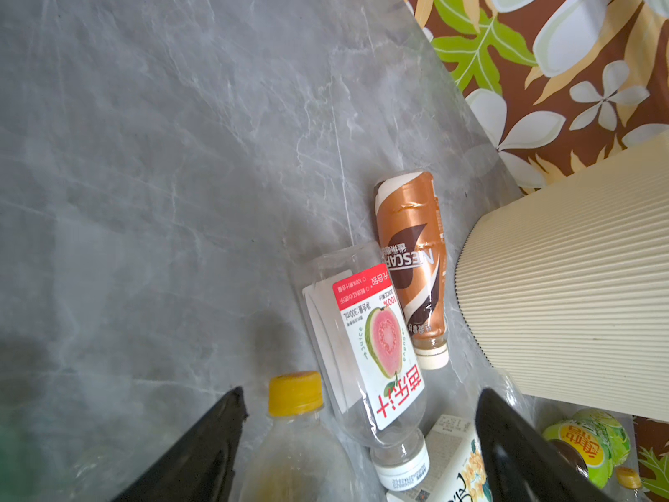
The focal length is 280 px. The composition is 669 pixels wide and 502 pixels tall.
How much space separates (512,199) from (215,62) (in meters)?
0.497

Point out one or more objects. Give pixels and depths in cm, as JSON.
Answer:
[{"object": "guava bottle", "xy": [372, 343], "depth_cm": 18.5}, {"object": "yellow-capped bottle", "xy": [297, 393], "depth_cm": 15.4}]

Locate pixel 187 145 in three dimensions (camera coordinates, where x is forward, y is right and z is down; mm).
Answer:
(198, -98, -67)

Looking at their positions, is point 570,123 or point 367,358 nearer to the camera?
point 367,358

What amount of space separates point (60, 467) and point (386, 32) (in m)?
0.478

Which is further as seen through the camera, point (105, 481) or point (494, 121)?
point (494, 121)

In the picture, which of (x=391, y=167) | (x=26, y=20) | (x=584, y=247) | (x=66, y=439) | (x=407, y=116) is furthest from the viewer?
(x=407, y=116)

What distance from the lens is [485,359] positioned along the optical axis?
326 mm

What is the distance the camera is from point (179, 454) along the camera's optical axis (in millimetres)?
70

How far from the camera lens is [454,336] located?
30.5 centimetres

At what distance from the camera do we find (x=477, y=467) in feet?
0.677

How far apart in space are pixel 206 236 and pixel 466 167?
1.255 ft

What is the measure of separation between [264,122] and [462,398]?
317 mm

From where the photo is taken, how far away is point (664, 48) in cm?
33.4

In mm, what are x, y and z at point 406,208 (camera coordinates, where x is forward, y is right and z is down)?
(233, 62, -34)

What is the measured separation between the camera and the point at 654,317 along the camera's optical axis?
7.33 inches

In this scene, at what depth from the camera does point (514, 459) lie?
0.071 m

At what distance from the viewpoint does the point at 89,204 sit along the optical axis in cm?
16.3
